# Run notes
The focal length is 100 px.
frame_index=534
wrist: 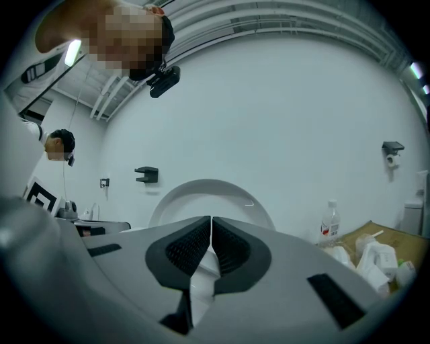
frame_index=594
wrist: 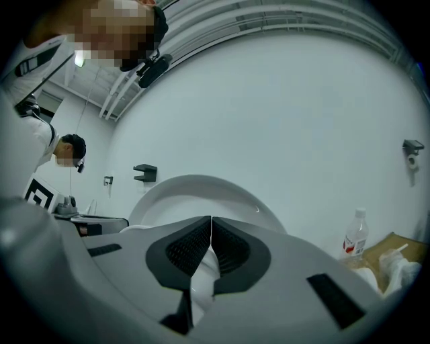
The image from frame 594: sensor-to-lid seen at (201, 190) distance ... 18.1 centimetres
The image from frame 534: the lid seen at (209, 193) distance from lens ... 25.9 centimetres
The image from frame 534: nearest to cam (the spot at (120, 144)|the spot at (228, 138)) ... the spot at (228, 138)
